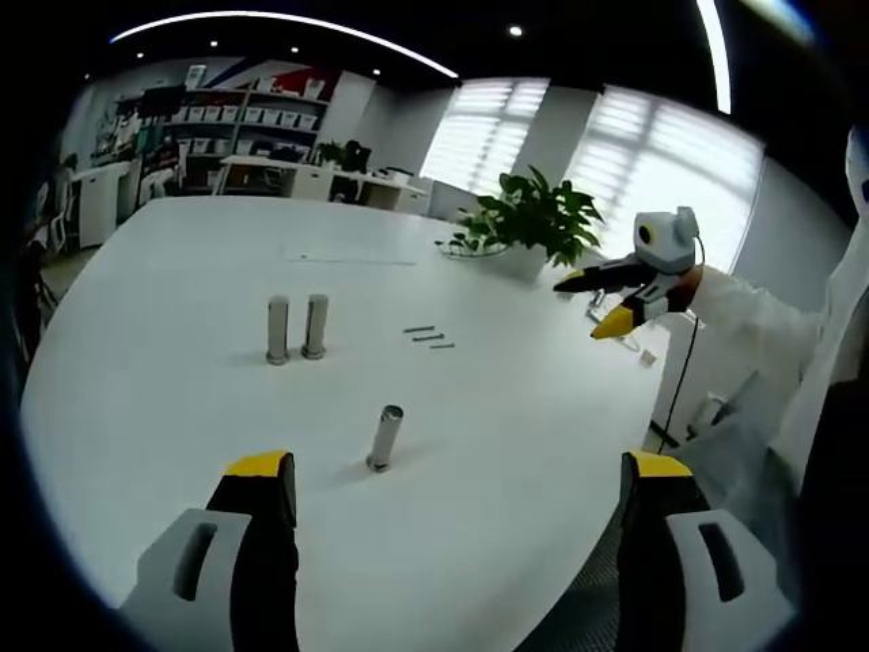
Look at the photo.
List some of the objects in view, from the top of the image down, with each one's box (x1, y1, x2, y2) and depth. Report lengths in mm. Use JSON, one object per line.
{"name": "white window blind", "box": [421, 79, 549, 196], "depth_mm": 2943}
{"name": "green potted plant", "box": [318, 141, 345, 167], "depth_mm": 2492}
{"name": "green potted plant", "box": [439, 166, 603, 283], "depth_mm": 794}
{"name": "metal cylinder", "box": [301, 293, 329, 360], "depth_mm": 267}
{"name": "metal cylinder", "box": [266, 295, 289, 365], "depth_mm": 218}
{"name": "metal cylinder", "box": [367, 405, 403, 473], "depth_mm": 170}

